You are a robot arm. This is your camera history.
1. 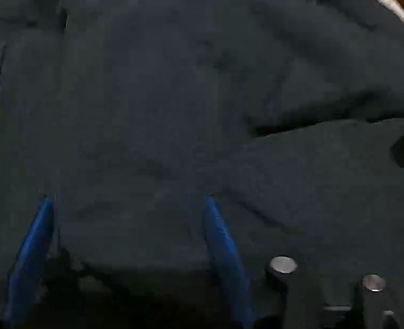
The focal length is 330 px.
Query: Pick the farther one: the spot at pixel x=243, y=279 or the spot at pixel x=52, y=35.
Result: The spot at pixel x=52, y=35.
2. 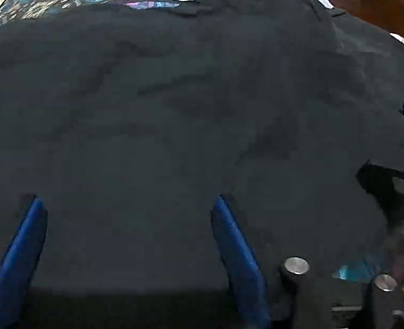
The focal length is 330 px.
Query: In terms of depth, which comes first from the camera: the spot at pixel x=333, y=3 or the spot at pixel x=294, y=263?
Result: The spot at pixel x=294, y=263.
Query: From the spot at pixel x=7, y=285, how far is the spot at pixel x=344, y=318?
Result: 8.4 cm.
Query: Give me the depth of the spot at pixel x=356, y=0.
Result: 179.8 cm.
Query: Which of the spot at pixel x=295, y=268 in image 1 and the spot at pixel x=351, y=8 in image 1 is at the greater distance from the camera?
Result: The spot at pixel x=351, y=8 in image 1.
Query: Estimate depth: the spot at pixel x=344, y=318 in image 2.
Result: 7.1 cm.
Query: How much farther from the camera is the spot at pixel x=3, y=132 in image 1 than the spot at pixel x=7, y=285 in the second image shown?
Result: 9.4 cm.
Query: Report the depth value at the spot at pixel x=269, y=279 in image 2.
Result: 7.8 cm.
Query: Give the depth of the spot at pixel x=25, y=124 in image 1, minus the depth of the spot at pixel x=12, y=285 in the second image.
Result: 9.7 cm.
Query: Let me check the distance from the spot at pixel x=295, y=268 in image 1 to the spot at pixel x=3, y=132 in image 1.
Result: 16.6 cm.
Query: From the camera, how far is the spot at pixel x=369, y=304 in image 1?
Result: 6.8 cm.
